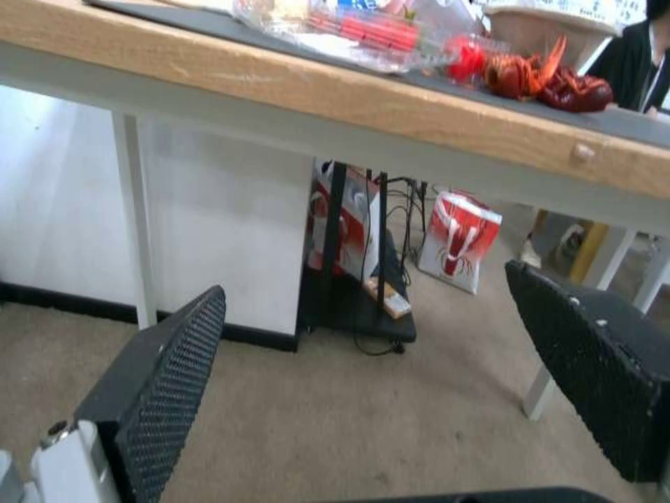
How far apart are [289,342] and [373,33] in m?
0.88

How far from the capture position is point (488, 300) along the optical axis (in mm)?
1598

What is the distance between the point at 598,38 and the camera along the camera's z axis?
13.75 inches

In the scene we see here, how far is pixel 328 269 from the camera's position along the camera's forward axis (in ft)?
3.73

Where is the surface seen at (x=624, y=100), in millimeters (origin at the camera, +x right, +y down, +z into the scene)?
(1350, -558, 1577)

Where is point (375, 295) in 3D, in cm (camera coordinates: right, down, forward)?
(14.6, 10.4, 128.5)

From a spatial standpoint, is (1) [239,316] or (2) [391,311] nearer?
(1) [239,316]

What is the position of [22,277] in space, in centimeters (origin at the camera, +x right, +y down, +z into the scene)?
(-95.1, 4.2, 100.9)

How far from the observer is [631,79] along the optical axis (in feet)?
5.11

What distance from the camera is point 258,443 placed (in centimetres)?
86.0

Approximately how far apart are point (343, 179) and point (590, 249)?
5.007ft

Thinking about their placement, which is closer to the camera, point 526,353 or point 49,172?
point 49,172

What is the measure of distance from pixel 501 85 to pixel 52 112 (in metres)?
1.04

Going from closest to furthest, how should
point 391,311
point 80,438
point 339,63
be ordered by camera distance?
point 80,438 < point 339,63 < point 391,311

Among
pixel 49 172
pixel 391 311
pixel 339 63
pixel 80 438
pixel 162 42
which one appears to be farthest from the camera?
pixel 391 311

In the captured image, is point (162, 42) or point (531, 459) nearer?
point (162, 42)

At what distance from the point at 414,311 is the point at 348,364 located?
1.360 ft

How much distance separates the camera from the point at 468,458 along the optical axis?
94.4 cm

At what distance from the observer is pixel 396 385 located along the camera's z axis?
3.593 ft

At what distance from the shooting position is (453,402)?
1.09 meters

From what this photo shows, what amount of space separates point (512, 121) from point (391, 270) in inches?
48.40

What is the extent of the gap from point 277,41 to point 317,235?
1005 mm

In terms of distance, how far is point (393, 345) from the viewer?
1233 millimetres
